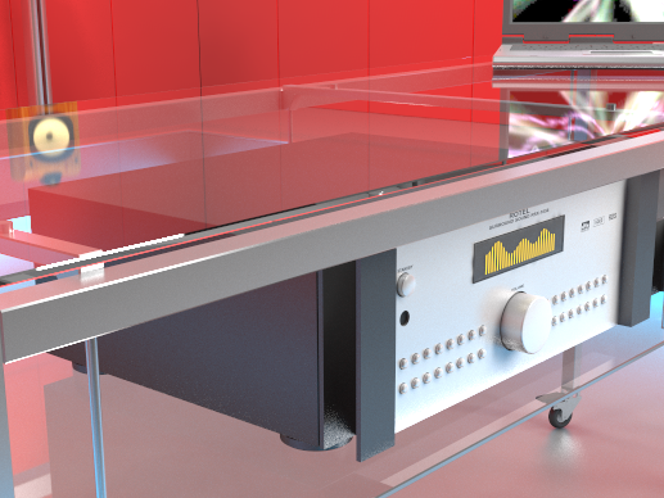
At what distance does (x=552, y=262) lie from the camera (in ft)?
3.12

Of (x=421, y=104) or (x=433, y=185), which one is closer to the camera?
(x=433, y=185)

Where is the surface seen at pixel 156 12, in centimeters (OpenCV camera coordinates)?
(-77, -104, 503)

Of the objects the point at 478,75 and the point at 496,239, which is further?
the point at 478,75

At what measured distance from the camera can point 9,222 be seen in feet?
1.97

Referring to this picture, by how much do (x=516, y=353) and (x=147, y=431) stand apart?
0.30m

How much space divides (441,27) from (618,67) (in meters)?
3.02

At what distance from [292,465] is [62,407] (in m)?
0.22

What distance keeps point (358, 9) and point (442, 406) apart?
12.8 ft

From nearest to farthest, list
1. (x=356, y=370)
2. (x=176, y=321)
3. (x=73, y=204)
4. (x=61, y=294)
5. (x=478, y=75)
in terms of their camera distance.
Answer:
(x=61, y=294) → (x=73, y=204) → (x=356, y=370) → (x=176, y=321) → (x=478, y=75)

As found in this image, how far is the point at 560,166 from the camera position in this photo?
0.85m

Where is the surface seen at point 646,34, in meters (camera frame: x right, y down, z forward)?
(0.45, -0.31, 1.65)

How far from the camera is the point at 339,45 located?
4.71 m

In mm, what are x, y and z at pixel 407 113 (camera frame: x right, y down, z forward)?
(69, -123, 1044)

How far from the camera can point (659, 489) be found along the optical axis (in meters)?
1.84

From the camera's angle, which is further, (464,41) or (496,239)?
(464,41)

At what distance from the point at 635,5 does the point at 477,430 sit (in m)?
0.99

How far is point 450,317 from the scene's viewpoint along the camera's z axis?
33.3 inches

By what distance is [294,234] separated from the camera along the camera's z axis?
635 mm

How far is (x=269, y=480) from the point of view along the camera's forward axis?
775mm

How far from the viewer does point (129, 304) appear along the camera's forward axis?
0.55 meters

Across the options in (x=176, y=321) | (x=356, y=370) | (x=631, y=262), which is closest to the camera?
(x=356, y=370)

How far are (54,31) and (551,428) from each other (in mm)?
3211
